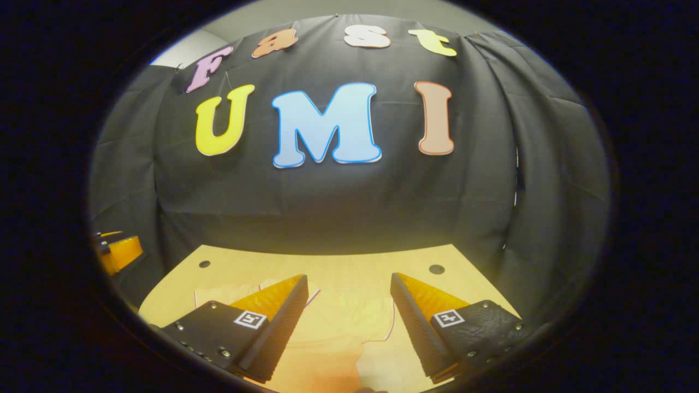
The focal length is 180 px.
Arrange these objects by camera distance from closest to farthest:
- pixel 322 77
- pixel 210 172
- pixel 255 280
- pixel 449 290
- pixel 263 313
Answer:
pixel 263 313, pixel 449 290, pixel 255 280, pixel 322 77, pixel 210 172

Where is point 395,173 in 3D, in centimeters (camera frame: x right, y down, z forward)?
(15.3, -10.5, 57.9)

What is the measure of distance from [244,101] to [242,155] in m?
0.295

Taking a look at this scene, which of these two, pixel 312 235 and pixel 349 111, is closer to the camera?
pixel 349 111

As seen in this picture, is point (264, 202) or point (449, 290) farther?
point (264, 202)

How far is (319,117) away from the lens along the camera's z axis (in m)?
0.549

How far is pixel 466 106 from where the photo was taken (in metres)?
0.501

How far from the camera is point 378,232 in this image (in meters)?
0.630

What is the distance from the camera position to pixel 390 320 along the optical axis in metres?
0.320

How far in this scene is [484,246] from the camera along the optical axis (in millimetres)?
555

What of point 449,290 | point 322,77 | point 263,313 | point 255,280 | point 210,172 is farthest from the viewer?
point 210,172

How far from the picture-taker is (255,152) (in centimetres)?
58.3

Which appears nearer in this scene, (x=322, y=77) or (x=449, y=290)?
(x=449, y=290)

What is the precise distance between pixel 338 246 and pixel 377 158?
390mm

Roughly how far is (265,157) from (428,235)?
713 millimetres

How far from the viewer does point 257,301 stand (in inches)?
3.38

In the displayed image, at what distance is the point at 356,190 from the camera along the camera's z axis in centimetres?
59.3

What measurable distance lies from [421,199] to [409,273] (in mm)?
298

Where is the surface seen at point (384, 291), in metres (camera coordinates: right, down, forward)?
(0.097, 0.291, 0.431)

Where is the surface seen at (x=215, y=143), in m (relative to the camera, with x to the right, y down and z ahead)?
(-0.601, -0.291, 0.565)

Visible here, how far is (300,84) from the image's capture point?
53.0cm

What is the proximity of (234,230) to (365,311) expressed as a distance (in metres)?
0.642

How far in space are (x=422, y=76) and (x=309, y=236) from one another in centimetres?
86.7
